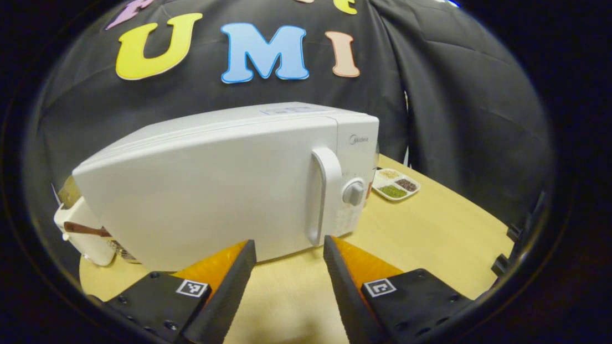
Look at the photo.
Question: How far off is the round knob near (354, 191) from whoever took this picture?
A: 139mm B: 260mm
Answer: B: 260mm

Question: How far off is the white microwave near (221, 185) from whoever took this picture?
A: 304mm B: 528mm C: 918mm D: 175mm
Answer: D: 175mm

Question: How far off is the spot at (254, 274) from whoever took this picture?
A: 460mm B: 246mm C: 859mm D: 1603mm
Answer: B: 246mm

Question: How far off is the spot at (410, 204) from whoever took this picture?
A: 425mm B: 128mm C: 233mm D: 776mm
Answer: A: 425mm

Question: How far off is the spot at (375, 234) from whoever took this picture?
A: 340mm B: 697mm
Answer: A: 340mm

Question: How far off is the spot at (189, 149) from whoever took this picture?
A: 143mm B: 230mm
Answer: A: 143mm

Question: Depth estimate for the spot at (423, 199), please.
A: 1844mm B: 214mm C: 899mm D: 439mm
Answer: D: 439mm

